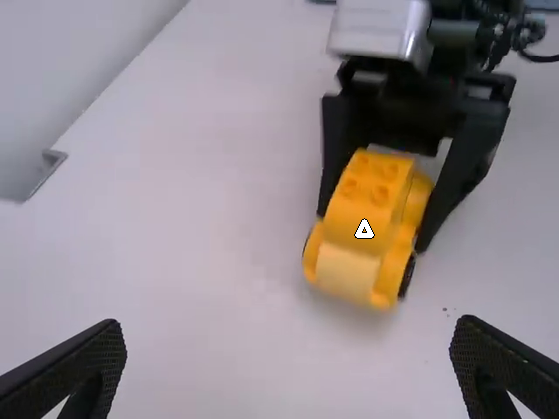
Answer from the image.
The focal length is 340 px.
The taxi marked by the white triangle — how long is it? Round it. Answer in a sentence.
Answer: I'd say 8 centimeters.
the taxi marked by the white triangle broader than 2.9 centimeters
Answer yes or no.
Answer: Yes.
